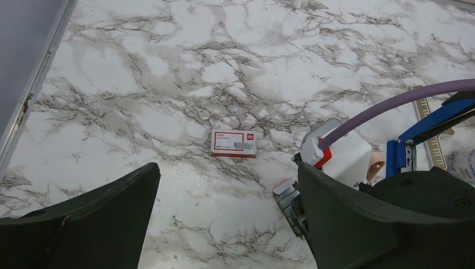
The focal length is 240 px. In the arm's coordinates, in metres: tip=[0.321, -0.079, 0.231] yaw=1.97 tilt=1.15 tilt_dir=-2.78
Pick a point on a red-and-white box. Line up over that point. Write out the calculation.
Red-and-white box: at (233, 142)
Going straight down, the gripper lands at: (220, 190)
Gap right in the image ~ 0.018 m
Gap up in the image ~ 0.068 m
Image right, in the arm's axes = (cos(yaw), sin(yaw)) = (cos(1.97), sin(1.97)) = (-0.389, 0.921)
Image up, in the arm's axes = (-sin(yaw), cos(yaw)) = (-0.921, -0.389)
Move = gap right * image right + gap up * image up = 0.018 * (-0.389, 0.921) + 0.068 * (-0.921, -0.389) = (-0.070, -0.010) m
New position = tip + move = (0.321, -0.079) + (-0.070, -0.010) = (0.251, -0.089) m
Distance to move = sqrt((-0.070)**2 + (-0.010)**2) = 0.071 m
Lined up before moving (within 0.02 m)? 0.071 >= 0.02, so no
